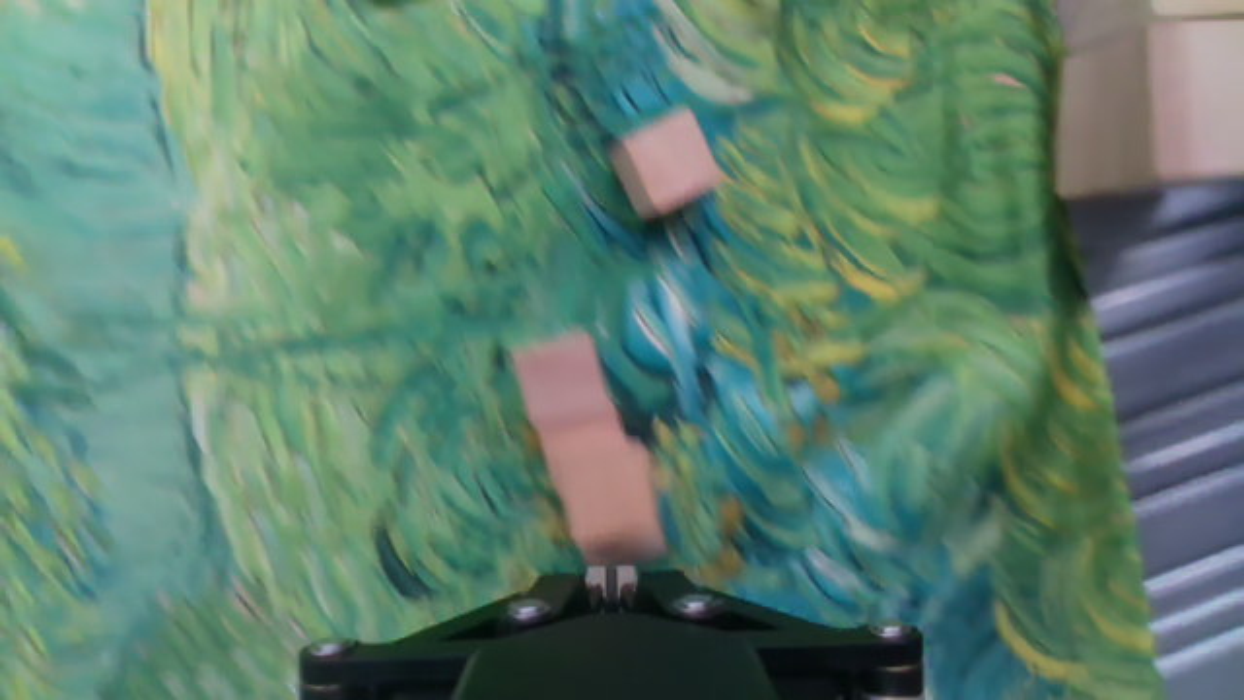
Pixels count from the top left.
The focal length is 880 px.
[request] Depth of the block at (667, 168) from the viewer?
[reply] 0.330m
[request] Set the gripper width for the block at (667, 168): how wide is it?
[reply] 0.036m
